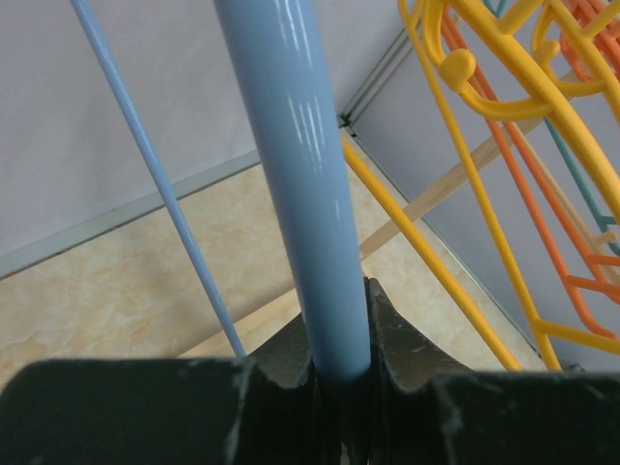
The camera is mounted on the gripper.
<question>Now determine: the spot at pixel x=323, y=367 or the spot at pixel x=65, y=73, which is farther from the camera?
[1] the spot at pixel x=65, y=73 [2] the spot at pixel x=323, y=367</question>
<answer>1</answer>
<question>Of the spot at pixel x=180, y=339 and the spot at pixel x=335, y=170, which lies nearer to the camera?
[1] the spot at pixel x=335, y=170 [2] the spot at pixel x=180, y=339</question>
<answer>1</answer>
<question>Tell me the distance from the camera to the spot at pixel x=359, y=374.
[1] 3 inches [2] 2 inches [3] 7 inches [4] 16 inches</question>
<answer>1</answer>
<question>how far away is the spot at pixel x=198, y=86 from the camera in this shot
[1] 41 inches [2] 19 inches</question>
<answer>2</answer>
